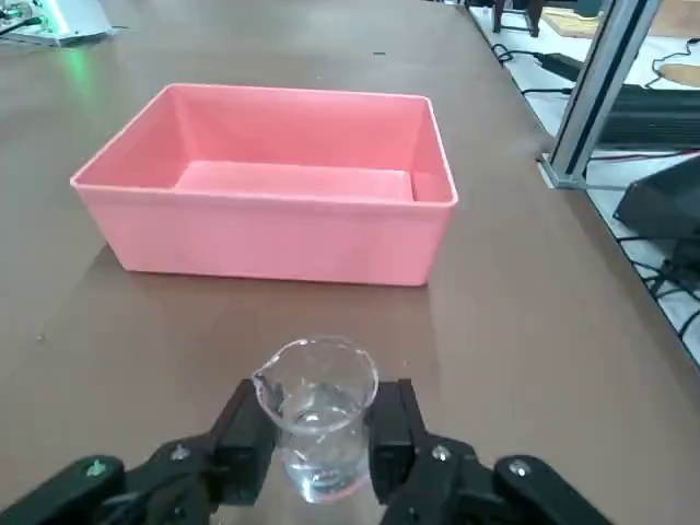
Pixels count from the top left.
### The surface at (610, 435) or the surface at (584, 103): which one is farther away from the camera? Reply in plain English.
Probably the surface at (584, 103).

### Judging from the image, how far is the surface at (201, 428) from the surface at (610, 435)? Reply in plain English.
Best guess: 29.8 centimetres.

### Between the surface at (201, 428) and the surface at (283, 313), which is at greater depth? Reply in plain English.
I think the surface at (283, 313).

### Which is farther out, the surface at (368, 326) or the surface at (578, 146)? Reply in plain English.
Looks like the surface at (578, 146).

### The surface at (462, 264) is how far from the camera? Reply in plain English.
Its depth is about 44.7 centimetres.

